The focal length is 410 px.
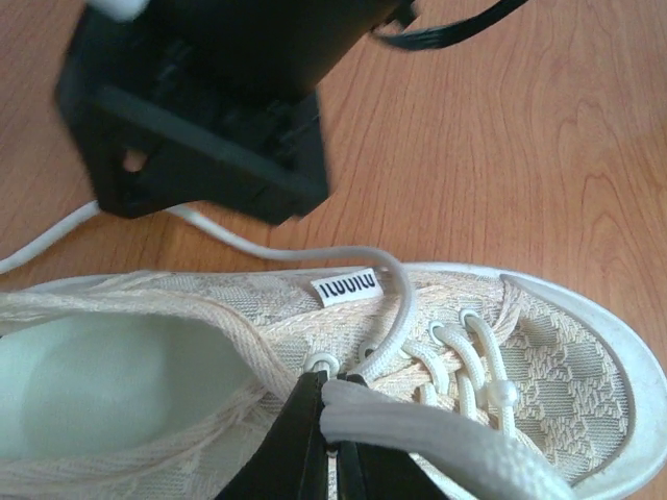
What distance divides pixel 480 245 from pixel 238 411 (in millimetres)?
155

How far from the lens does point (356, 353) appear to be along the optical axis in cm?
11.6

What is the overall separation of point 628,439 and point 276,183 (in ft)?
0.48

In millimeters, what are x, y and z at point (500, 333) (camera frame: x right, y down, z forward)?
(61, 29, 145)

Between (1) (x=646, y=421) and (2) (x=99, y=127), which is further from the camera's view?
(1) (x=646, y=421)

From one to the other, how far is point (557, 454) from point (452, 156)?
0.16 m

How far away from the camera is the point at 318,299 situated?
121mm

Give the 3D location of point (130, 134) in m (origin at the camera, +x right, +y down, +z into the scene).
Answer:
(-0.040, -0.024, 0.082)

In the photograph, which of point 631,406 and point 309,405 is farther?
point 631,406

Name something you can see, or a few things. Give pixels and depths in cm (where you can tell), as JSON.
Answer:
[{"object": "flat pale lace", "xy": [449, 443]}, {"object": "cream shoe", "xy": [563, 366], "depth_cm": 14.9}]

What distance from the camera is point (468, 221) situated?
0.724ft

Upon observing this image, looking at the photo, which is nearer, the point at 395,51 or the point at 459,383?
the point at 459,383

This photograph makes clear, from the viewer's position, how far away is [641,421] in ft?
0.46

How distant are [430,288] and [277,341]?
2.35 inches

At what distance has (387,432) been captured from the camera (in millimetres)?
62

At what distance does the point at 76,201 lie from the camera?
0.591 ft

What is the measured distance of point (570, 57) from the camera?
0.29 m

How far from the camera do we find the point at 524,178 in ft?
0.79
